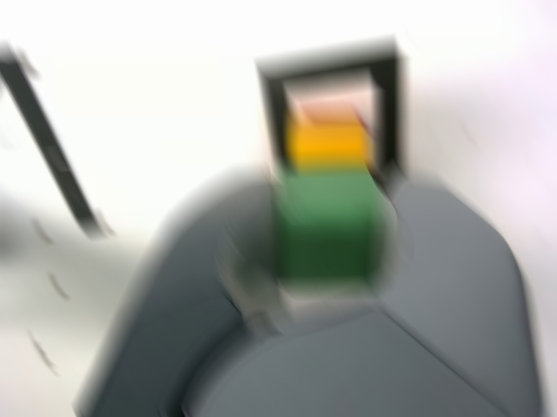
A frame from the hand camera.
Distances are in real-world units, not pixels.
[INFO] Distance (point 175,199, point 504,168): 26.7cm
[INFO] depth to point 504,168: 26.3cm
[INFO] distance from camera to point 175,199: 29.1cm
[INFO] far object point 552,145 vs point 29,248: Point 29,248
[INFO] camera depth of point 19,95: 25.6cm
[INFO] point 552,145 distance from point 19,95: 40.4cm
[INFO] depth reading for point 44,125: 26.6cm
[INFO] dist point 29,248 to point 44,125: 13.1cm
